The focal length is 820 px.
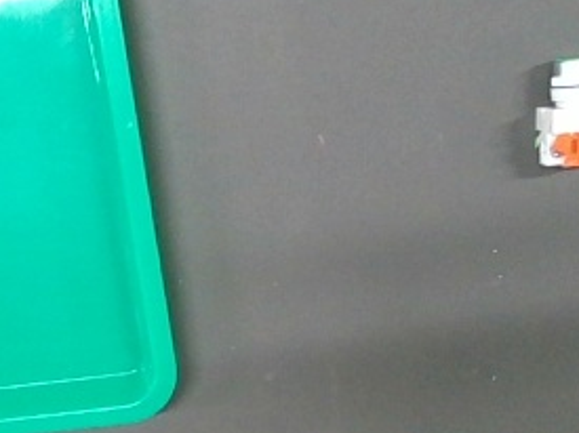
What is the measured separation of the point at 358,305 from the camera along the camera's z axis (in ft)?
1.792

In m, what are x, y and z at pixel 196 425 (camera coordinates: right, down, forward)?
(-0.064, 0.145, 0.555)

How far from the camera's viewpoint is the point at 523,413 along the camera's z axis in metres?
0.570

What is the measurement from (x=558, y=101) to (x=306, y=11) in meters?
0.157

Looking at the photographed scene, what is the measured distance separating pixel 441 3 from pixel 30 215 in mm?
285

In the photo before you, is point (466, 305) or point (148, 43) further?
point (466, 305)

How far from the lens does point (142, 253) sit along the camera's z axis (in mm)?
497

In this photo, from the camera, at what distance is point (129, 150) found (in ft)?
1.590

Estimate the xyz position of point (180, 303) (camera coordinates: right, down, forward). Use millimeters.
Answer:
(-73, 58, 537)

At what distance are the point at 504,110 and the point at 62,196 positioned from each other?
28.0 centimetres

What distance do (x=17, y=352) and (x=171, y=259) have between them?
126 mm

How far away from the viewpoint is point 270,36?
1.669 ft

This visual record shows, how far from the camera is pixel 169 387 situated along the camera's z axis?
0.517 m

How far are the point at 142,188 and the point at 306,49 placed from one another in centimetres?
13.1

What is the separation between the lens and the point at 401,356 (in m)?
0.555

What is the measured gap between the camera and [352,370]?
0.555m

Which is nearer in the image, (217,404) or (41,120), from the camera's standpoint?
(41,120)

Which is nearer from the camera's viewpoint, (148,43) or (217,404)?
(148,43)

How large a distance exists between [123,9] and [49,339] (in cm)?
22.2

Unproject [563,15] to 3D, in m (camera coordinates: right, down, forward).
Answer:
(0.158, -0.118, 0.521)

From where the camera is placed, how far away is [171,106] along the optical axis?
0.512m
